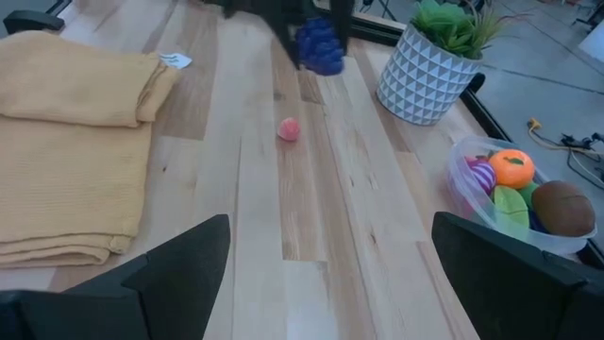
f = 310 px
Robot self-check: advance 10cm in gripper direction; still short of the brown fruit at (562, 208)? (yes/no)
Yes
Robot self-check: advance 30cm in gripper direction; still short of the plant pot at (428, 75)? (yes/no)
Yes
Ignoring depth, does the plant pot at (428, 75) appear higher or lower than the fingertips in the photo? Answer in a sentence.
The plant pot at (428, 75) is higher in the photo.
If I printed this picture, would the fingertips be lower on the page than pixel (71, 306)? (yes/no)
No.
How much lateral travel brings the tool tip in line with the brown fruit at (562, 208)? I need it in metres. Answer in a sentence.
The lateral move that lines the hand up with the brown fruit at (562, 208) is 0.280m to the right.
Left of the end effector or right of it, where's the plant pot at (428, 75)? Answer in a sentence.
To bring the tool in line with the plant pot at (428, 75), nudge it right.
